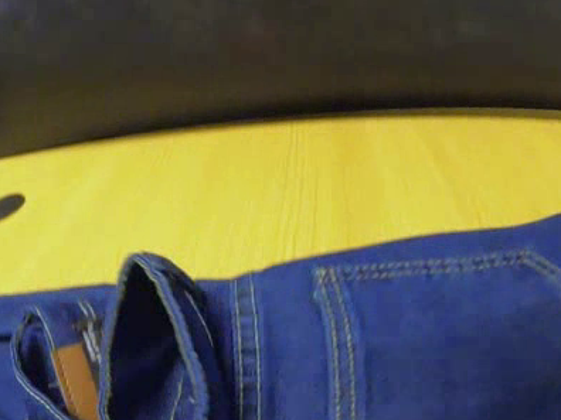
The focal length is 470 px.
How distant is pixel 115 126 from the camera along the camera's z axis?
1.642 feet

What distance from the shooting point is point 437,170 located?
355mm

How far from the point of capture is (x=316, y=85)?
0.484 metres

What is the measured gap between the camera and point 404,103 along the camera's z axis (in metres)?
0.488
